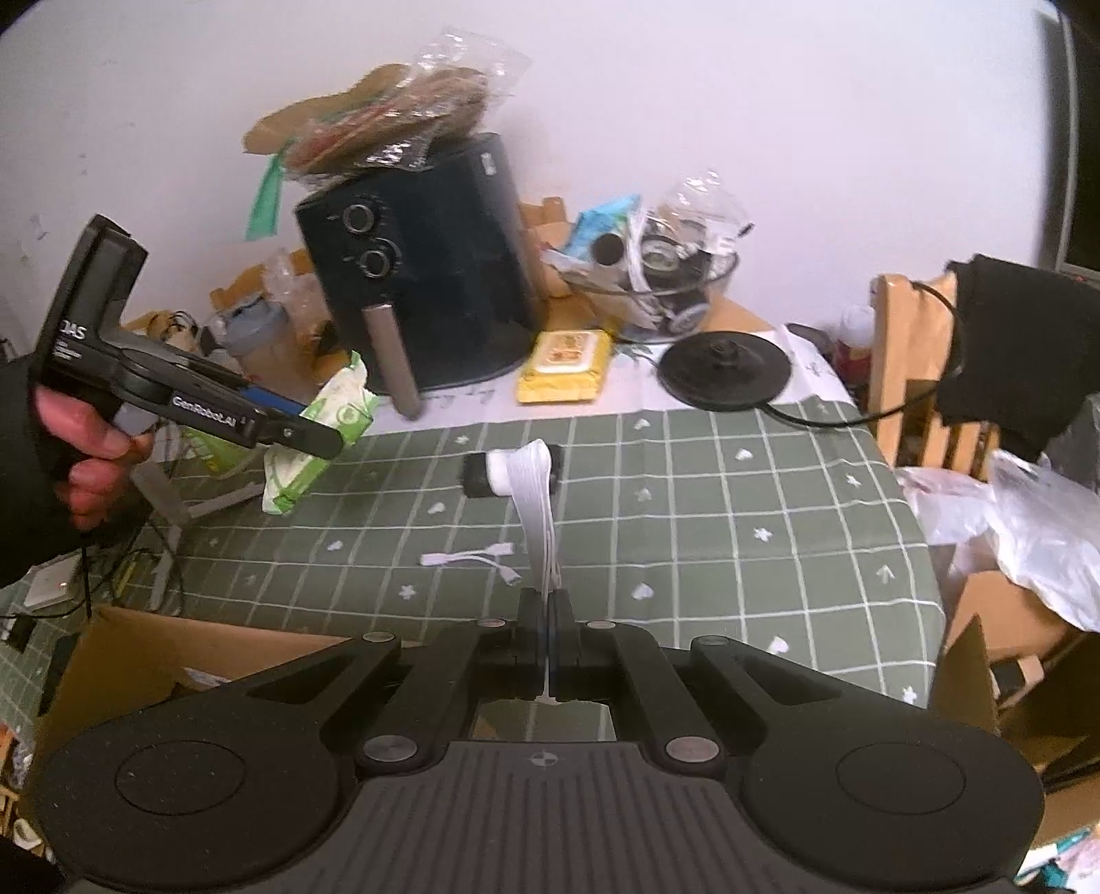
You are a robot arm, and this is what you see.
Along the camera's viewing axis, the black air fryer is 52.4 cm out.
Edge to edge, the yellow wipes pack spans 9.4 cm.
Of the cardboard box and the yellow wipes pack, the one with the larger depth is the yellow wipes pack.
